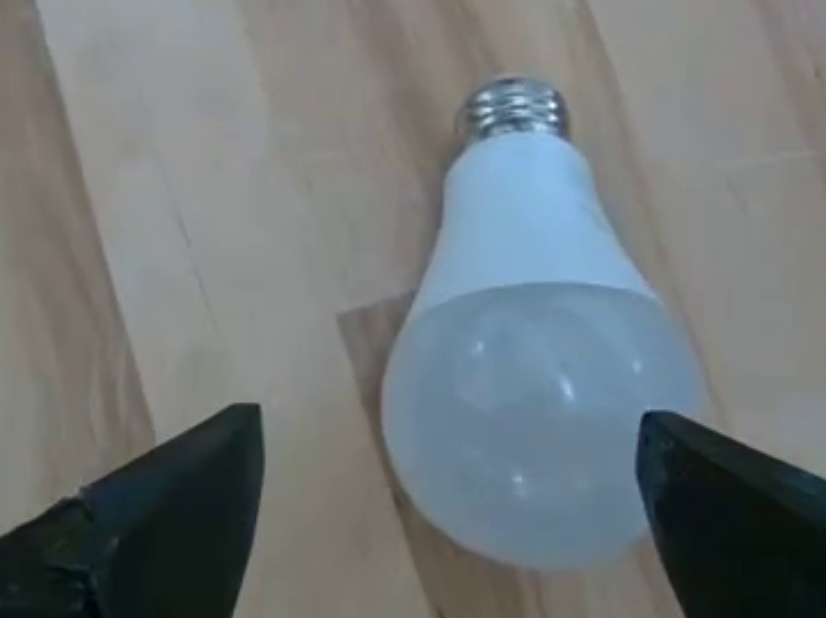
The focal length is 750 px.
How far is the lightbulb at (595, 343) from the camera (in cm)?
13.4
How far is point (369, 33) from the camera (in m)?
0.188
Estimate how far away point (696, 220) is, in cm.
18.9
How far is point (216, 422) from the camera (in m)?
0.098
